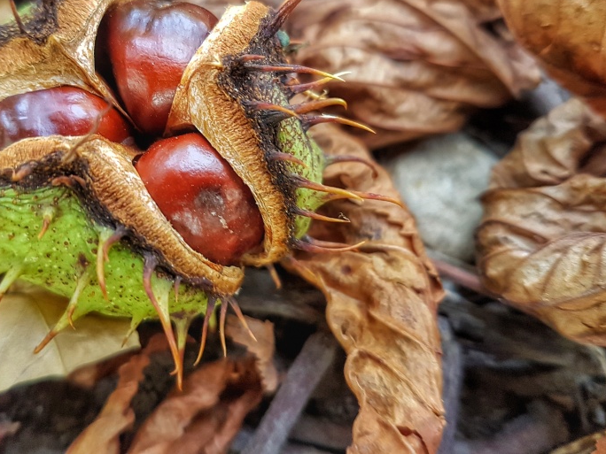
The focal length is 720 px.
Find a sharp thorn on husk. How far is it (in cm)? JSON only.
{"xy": [160, 312], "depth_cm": 10.6}
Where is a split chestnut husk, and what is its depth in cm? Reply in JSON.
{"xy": [112, 167], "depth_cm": 10.7}
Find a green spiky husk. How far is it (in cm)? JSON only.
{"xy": [67, 255], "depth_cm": 10.9}
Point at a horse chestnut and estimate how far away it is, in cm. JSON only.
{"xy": [50, 117], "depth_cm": 11.2}
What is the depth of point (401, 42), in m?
0.155
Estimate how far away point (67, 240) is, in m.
0.108
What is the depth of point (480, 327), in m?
0.144
